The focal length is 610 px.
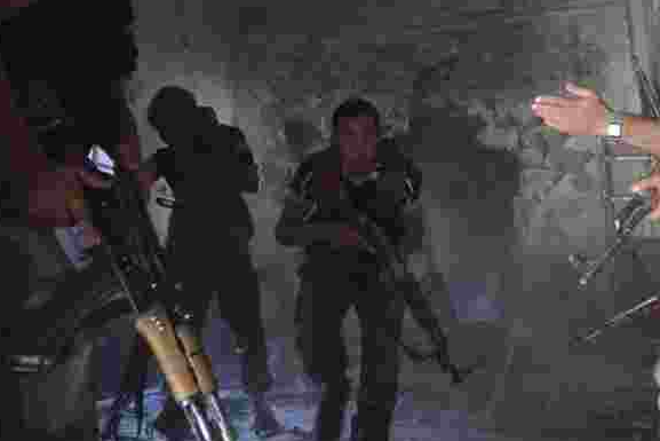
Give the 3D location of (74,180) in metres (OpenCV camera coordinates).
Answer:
(-0.63, -0.11, 1.66)

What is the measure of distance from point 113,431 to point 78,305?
1782 mm

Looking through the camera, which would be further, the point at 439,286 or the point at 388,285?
the point at 439,286

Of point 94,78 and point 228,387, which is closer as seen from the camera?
point 94,78

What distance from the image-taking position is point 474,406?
12.9 ft

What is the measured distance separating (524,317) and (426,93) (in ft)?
7.36

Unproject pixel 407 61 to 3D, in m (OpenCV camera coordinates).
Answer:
(0.74, -1.50, 5.67)

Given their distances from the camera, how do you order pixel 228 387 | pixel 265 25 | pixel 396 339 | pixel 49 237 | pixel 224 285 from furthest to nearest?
pixel 265 25 → pixel 228 387 → pixel 224 285 → pixel 396 339 → pixel 49 237

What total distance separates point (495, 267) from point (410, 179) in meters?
2.68

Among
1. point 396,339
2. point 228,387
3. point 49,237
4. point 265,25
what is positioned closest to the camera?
point 49,237

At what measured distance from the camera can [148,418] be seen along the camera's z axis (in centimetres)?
402

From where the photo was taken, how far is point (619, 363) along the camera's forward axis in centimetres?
417

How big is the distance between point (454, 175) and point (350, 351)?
1.85 meters

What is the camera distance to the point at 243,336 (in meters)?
3.67

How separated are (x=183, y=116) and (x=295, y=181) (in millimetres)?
1028

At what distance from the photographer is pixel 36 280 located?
1.75 m

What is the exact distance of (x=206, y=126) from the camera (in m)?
3.91

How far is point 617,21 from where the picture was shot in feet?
16.2

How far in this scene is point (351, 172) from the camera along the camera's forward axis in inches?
127

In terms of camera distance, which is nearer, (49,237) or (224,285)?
(49,237)

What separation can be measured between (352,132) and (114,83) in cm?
138

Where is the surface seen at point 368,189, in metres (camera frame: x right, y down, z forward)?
(0.21, -0.16, 3.18)

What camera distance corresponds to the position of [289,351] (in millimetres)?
5602
